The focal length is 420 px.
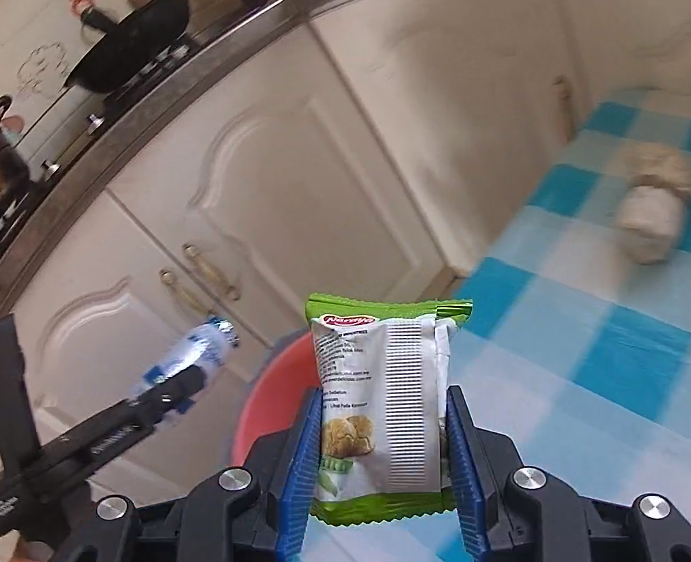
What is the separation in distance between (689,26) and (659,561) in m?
0.42

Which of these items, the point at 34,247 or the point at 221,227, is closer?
the point at 34,247

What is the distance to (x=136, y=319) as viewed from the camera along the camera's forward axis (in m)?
0.59

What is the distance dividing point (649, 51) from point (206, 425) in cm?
85.2

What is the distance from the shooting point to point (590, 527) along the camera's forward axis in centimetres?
5.7

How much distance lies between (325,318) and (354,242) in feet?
2.22

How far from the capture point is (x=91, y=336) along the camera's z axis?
55.2 centimetres

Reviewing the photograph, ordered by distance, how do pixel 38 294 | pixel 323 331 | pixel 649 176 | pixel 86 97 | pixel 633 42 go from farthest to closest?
pixel 86 97 → pixel 38 294 → pixel 633 42 → pixel 649 176 → pixel 323 331

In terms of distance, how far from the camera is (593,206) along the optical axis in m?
0.26

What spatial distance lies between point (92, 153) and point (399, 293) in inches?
26.38

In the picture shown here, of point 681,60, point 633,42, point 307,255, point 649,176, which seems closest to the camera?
point 649,176

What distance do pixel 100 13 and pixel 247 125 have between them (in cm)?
30.0

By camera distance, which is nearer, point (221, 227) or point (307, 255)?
point (221, 227)

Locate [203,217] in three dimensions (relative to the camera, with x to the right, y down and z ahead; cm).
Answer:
(-21.8, -9.7, 61.7)

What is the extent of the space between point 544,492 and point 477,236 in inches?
30.60

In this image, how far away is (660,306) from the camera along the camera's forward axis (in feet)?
0.62

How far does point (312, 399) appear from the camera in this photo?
0.376ft

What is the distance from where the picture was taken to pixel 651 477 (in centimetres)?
13.9

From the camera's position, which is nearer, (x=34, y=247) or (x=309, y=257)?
(x=34, y=247)

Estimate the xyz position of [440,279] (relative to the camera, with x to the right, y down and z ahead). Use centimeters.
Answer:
(22.9, -0.4, 100.0)

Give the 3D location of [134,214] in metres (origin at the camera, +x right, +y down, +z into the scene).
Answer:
(-0.306, -0.097, 0.549)

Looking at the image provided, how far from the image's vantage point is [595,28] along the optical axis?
31.1cm

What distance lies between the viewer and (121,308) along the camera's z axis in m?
0.57
